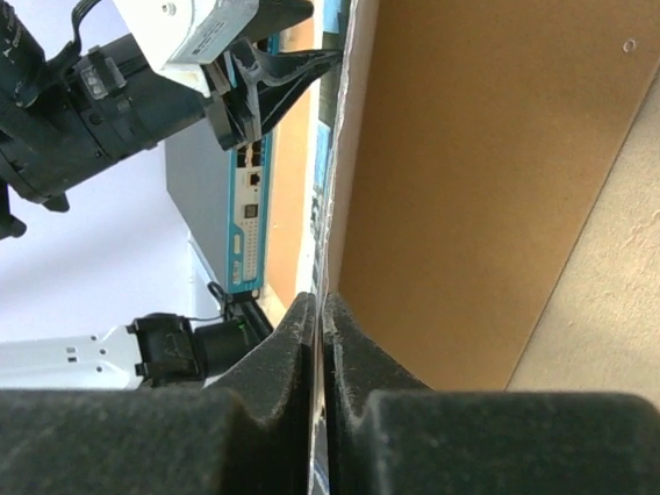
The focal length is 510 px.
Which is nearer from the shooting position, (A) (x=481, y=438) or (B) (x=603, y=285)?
(A) (x=481, y=438)

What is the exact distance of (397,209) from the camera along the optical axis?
12.53 inches

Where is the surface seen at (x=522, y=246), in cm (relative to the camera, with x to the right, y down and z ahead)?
(9.0, 0.0, 23.8)

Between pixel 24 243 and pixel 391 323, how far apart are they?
24.66 inches

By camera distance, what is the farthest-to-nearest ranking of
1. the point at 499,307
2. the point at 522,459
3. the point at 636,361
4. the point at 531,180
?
the point at 499,307
the point at 531,180
the point at 636,361
the point at 522,459

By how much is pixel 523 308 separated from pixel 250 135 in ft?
0.601

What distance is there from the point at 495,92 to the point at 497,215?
5.9cm

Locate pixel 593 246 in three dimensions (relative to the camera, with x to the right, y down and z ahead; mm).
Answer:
(107, 0, 206)

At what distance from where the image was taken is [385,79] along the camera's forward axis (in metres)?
0.310

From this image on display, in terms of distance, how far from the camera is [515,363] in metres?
0.252

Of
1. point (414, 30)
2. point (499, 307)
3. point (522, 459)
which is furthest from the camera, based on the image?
point (414, 30)

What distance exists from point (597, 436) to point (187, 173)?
65.4 cm

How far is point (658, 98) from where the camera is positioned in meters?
0.176

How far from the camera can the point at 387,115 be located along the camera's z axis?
1.029 feet

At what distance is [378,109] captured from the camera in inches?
12.62

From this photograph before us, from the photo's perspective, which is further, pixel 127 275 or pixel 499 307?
pixel 127 275

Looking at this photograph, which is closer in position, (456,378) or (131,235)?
(456,378)

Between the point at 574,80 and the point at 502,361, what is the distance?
0.138 metres

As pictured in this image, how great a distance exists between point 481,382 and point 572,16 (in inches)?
7.18

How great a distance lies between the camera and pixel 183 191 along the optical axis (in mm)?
676

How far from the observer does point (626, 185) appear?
0.625ft

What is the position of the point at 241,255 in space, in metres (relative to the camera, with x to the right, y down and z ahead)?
(-0.097, 0.008, 0.550)

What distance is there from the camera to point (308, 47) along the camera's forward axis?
0.391 meters
